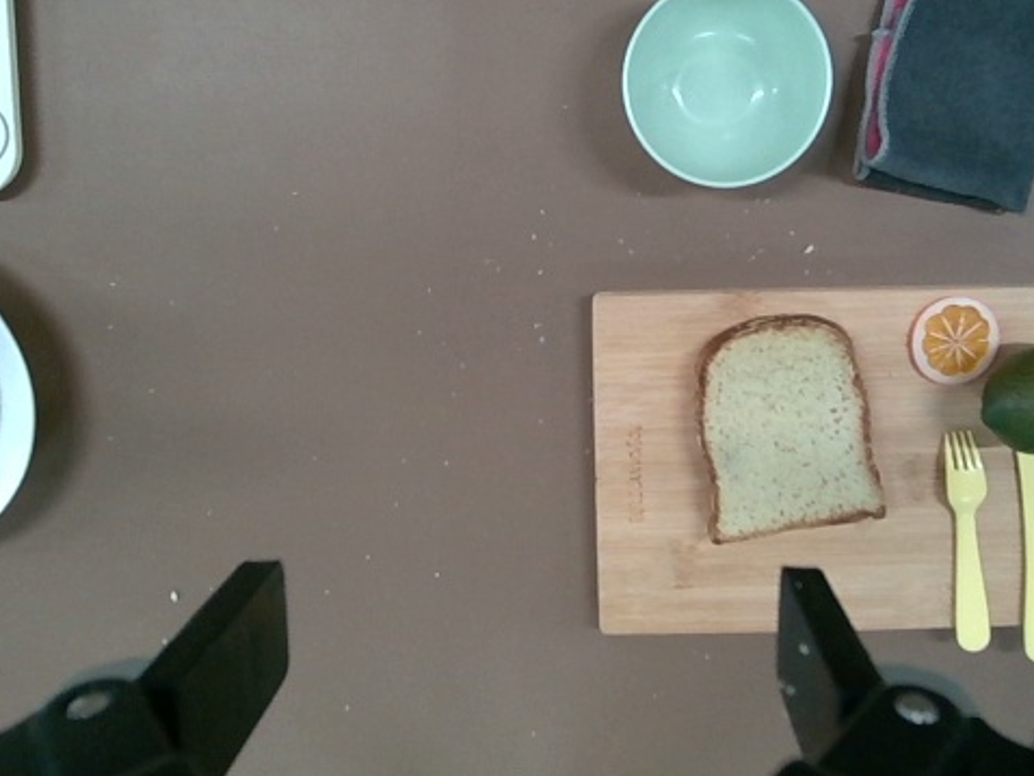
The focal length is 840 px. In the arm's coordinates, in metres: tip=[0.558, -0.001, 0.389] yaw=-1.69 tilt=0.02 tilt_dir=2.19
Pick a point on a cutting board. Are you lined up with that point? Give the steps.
Cutting board: at (669, 580)
Spot straight below the gripper: (584, 294)
Error right in the image ≈ 0.056 m
Error up in the image ≈ -0.197 m
Image right, in the arm's axes = (cos(yaw), sin(yaw)) = (cos(-1.69), sin(-1.69)) = (-0.119, -0.993)
Image up, in the arm's axes = (-sin(yaw), cos(yaw)) = (0.993, -0.119)
Move = error right * image right + error up * image up = 0.056 * (-0.119, -0.993) + (-0.197) * (0.993, -0.119) = (-0.202, -0.032) m
Goal = tip + move = (0.558, -0.001) + (-0.202, -0.032) = (0.356, -0.033) m
Length of the move = sqrt((-0.202)^2 + (-0.032)^2) = 0.205 m
Lined up (within 0.02 m)? 0.205 >= 0.02, so no
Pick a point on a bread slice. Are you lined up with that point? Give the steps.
Bread slice: at (779, 409)
Spot straight below the gripper: (584, 294)
Error right in the image ≈ 0.122 m
Error up in the image ≈ -0.069 m
Image right, in the arm's axes = (cos(yaw), sin(yaw)) = (cos(-1.69), sin(-1.69)) = (-0.119, -0.993)
Image up, in the arm's axes = (-sin(yaw), cos(yaw)) = (0.993, -0.119)
Move = error right * image right + error up * image up = 0.122 * (-0.119, -0.993) + (-0.069) * (0.993, -0.119) = (-0.083, -0.113) m
Goal = tip + move = (0.558, -0.001) + (-0.083, -0.113) = (0.475, -0.114) m
Length of the move = sqrt((-0.083)^2 + (-0.113)^2) = 0.140 m
Lined up (within 0.02 m)? 0.140 >= 0.02, so no
